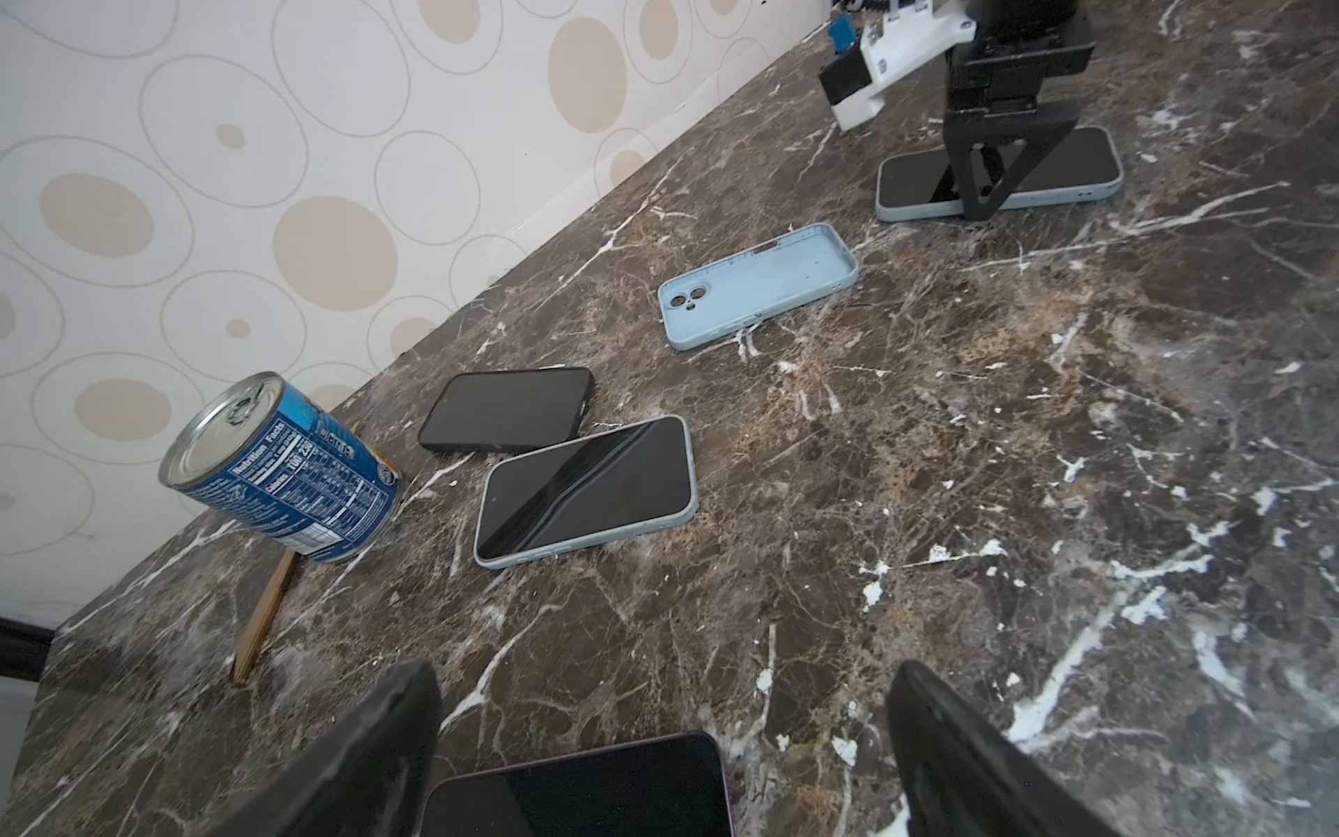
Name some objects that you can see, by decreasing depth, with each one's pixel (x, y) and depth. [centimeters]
light blue phone case: [745, 289]; 37.7 cm
black smartphone: [522, 411]; 37.2 cm
wooden stick: [251, 642]; 33.2 cm
black smartphone: [628, 481]; 29.8 cm
blue tin can: [261, 454]; 28.6 cm
black smartphone: [674, 785]; 20.0 cm

